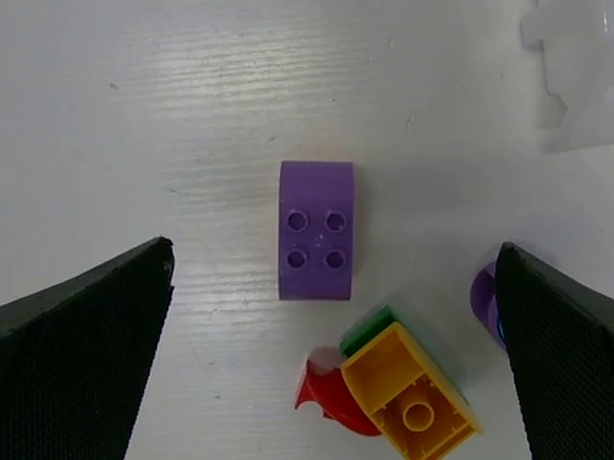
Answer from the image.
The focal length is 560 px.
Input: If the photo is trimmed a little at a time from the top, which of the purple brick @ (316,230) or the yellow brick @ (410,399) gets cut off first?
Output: the purple brick
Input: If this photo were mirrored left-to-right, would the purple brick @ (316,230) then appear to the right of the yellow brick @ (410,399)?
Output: yes
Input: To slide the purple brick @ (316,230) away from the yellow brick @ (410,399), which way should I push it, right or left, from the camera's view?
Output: left
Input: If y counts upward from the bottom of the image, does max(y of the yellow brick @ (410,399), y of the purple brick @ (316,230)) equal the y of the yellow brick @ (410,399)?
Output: no
